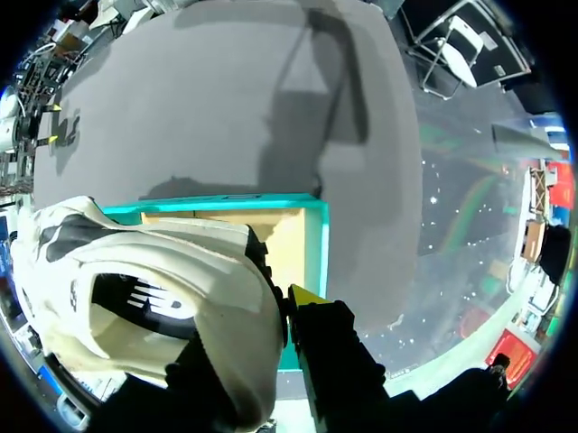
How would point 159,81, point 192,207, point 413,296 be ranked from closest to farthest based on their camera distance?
point 192,207, point 159,81, point 413,296

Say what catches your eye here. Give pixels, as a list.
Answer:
- raised shoe (154,299)

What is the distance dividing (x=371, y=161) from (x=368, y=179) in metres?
0.04

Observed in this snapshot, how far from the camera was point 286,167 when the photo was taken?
13.48 inches

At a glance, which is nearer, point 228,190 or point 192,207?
point 192,207

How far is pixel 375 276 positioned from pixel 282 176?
0.30 metres

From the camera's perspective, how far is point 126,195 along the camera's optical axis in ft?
1.11

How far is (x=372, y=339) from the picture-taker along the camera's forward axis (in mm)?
419

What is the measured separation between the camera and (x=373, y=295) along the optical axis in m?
0.39

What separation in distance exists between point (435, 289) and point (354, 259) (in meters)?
0.34

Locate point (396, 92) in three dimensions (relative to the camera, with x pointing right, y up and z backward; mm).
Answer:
(268, 289, -317)

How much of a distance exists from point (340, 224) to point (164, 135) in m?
0.41

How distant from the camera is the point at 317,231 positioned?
24.9 centimetres

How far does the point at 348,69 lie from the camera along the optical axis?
30.8 cm

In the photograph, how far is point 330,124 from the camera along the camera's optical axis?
1.086 ft

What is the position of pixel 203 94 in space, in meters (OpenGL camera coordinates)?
(-0.162, 0.251, -0.312)

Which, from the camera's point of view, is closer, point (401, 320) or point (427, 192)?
point (427, 192)

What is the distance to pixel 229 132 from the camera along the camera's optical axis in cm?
32.8
